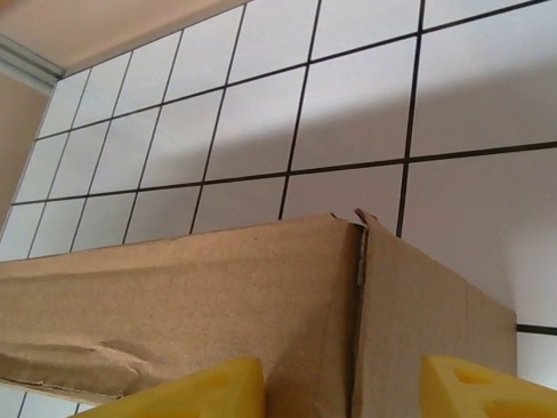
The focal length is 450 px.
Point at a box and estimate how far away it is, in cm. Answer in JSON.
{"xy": [338, 306], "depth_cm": 9.7}
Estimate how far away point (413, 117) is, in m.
0.302
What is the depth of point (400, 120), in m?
0.308
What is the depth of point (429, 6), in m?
0.325
